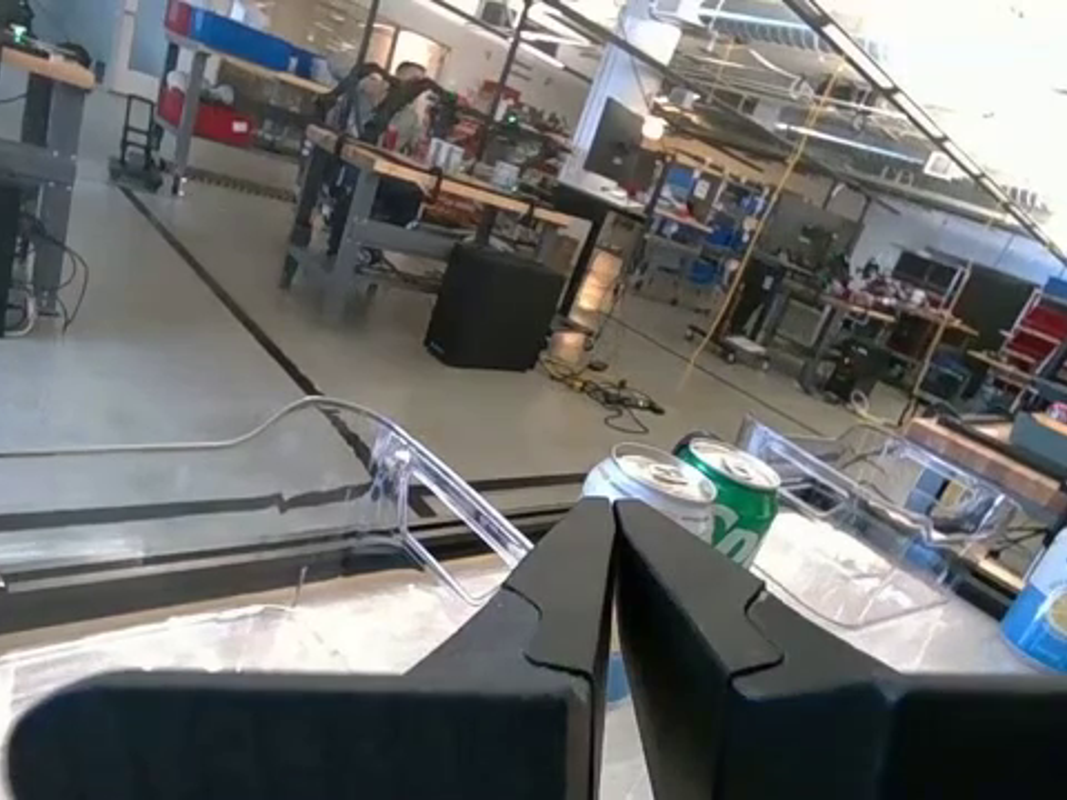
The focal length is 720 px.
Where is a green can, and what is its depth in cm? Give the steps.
Pixel: (741, 476)
Edge pixels: (718, 441), (758, 547)
Apparent size = √((758 - 718)² + (547 - 441)²) = 113 px
Actual size ≈ 6.4 cm
Depth = focal length × actual size / apparent size = 720 × 6.4 / 113 = 40.8 cm
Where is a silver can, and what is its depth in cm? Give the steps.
Pixel: (643, 474)
Edge pixels: (597, 464), (713, 506)
Apparent size = √((713 - 597)² + (506 - 464)²) = 123 px
Actual size ≈ 5.8 cm
Depth = focal length × actual size / apparent size = 720 × 5.8 / 123 = 34.0 cm
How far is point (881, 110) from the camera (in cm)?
426.8
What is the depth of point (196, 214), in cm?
414.8
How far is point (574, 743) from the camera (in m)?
0.036
